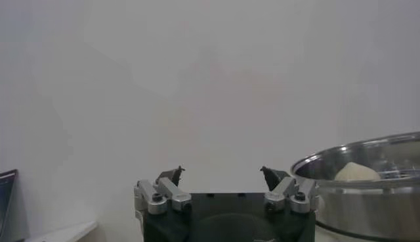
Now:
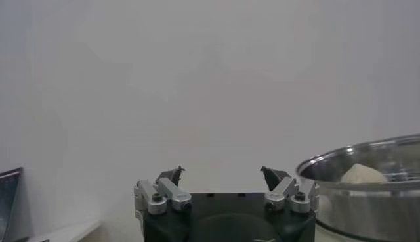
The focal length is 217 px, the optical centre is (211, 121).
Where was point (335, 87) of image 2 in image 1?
[330, 87]
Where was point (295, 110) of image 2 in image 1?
[291, 110]
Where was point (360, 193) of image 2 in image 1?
[353, 191]
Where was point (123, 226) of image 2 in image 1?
[120, 227]
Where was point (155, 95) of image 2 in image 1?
[151, 95]
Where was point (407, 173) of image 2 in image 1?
[399, 171]
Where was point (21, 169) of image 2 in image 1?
[16, 171]
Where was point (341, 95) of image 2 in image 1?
[336, 94]
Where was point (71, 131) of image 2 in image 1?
[67, 132]
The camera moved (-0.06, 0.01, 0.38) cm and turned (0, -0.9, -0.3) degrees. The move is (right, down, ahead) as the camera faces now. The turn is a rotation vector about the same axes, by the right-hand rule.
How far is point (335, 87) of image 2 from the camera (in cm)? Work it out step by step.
Match in image 1: (330, 87)
Lens distortion: small
With the camera's turn undone = (330, 87) rotated by (0, 0.9, 0.3) degrees = (335, 87)
Shift in x = 335 - 335 = 0 px, too small to triangulate
Estimated depth ≈ 65.8 cm
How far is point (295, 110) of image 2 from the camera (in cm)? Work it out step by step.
Match in image 1: (291, 110)
Lens distortion: small
With the camera's turn undone = (291, 110) rotated by (0, 0.9, 0.3) degrees = (295, 110)
Shift in x = 295 - 295 = 0 px, too small to triangulate
Estimated depth ≈ 67.1 cm
